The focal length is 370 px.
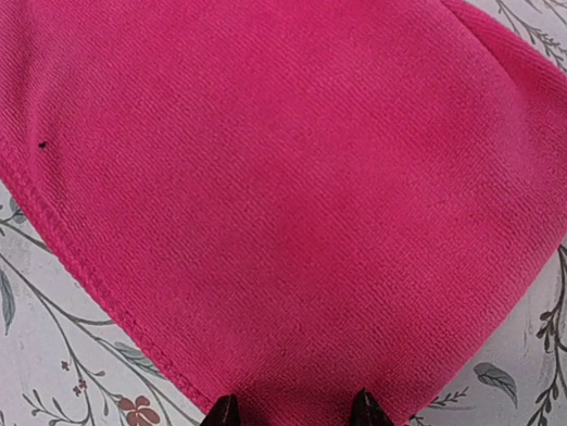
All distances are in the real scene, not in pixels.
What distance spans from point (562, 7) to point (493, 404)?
0.489 ft

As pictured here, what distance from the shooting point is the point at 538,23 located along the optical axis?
10.1 centimetres

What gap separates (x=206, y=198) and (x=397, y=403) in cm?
8.0

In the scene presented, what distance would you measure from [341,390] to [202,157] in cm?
7.6

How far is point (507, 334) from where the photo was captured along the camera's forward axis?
0.098m

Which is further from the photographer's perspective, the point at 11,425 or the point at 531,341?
the point at 11,425

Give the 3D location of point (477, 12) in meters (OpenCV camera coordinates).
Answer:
(0.059, -0.062, 0.092)

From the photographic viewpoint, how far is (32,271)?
0.118 meters

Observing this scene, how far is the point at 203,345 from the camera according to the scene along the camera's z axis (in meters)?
0.100

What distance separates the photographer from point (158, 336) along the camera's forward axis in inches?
4.03

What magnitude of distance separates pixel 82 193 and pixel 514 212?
0.129 m

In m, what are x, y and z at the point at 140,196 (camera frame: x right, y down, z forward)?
(-0.042, -0.005, 0.104)

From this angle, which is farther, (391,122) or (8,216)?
(8,216)

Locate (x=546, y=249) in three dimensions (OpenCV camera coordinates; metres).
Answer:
(0.077, 0.010, 0.089)

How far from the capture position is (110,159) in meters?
0.105

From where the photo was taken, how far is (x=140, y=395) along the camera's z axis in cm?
11.1

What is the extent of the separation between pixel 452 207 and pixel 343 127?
3.7 centimetres

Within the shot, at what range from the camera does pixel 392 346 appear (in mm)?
93

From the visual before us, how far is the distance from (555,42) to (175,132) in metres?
0.136

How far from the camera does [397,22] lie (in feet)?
0.312

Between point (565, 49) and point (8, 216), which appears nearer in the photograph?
point (565, 49)
